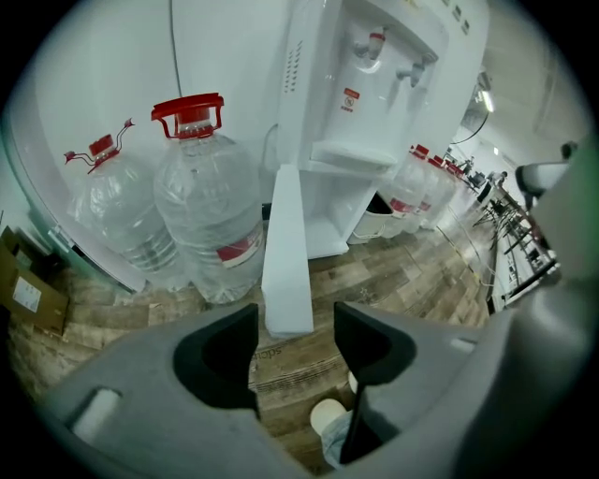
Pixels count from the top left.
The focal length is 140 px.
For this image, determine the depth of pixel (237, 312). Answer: 7.8 cm.
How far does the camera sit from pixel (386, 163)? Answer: 26.4 cm.
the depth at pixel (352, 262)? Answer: 62.2 cm.
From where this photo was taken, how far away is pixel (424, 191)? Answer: 54.2 cm.
